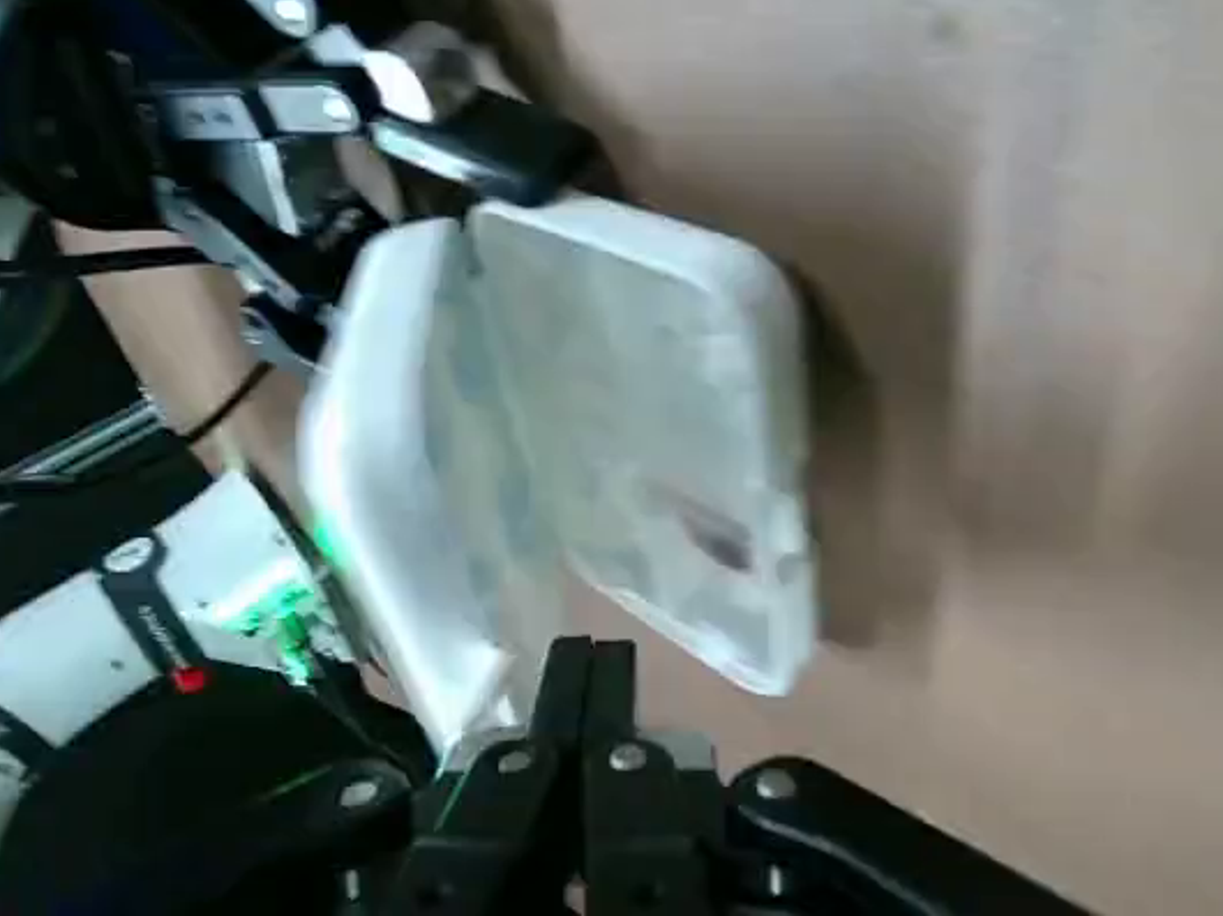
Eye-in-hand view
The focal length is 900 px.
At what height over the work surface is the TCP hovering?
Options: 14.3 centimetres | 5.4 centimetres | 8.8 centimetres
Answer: 5.4 centimetres
